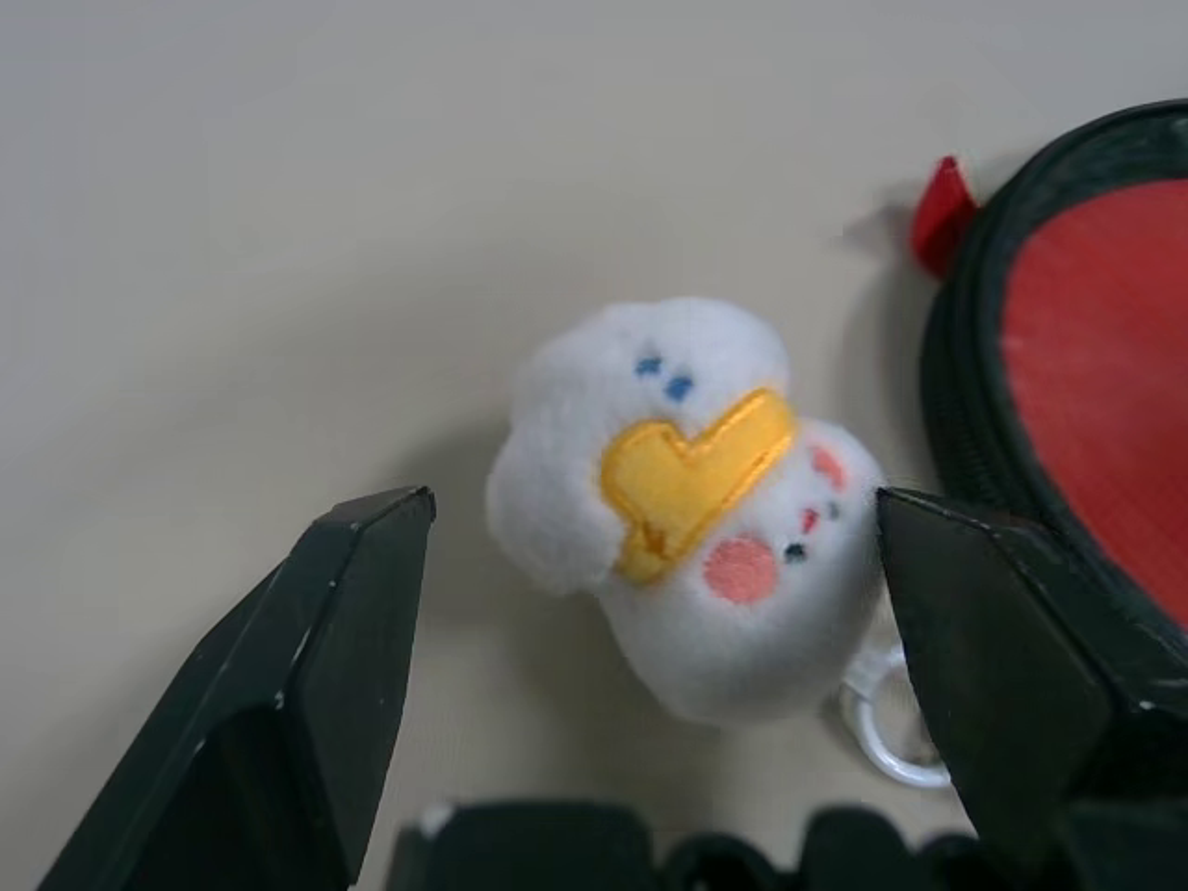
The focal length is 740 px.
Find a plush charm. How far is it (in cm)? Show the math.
Pixel: (685, 498)
Endpoints: (540, 349), (855, 645)
Size in the image = √((855 − 540)² + (645 − 349)²) = 432 px
Physical size ≈ 6.1 cm
Distance from the camera = focal length × physical size / size in the image = 740 × 6.1 / 432 = 10.4 cm
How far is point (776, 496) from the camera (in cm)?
10.1
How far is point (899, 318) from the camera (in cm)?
16.6
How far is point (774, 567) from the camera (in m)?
0.099
